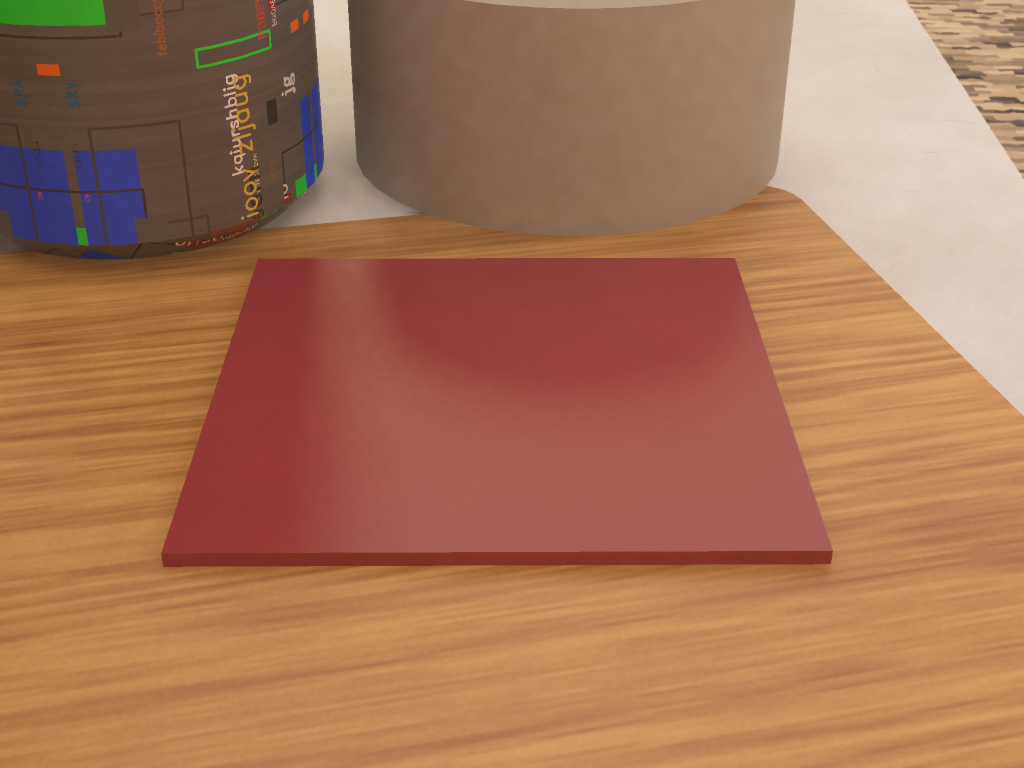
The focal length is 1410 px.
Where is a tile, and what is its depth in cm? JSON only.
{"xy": [496, 420], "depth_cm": 22.9}
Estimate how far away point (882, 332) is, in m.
0.260
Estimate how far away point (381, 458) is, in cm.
22.0
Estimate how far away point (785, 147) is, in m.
0.342
